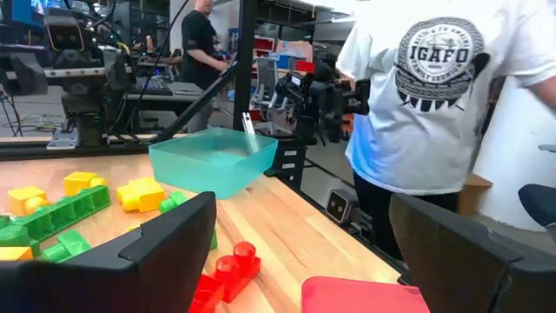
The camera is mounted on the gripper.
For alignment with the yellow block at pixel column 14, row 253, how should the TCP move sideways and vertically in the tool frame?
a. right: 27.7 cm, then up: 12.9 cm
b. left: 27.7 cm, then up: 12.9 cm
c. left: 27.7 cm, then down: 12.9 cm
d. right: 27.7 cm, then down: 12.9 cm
c
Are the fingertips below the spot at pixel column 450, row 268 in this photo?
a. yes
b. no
b
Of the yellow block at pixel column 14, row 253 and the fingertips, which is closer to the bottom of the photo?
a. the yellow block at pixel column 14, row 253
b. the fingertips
a
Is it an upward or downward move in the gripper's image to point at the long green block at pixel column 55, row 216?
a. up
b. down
b
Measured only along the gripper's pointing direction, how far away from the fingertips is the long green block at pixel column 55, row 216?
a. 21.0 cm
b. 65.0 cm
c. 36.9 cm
a
